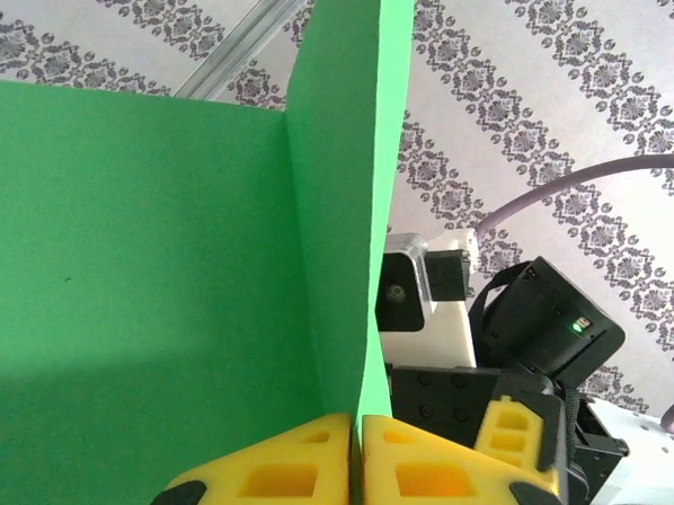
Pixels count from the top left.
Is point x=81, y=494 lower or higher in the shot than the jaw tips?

lower

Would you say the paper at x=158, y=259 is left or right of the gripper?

left

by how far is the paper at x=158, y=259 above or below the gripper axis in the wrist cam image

15 millimeters up

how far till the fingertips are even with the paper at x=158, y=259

58 millimeters

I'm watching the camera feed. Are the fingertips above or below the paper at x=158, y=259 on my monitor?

below

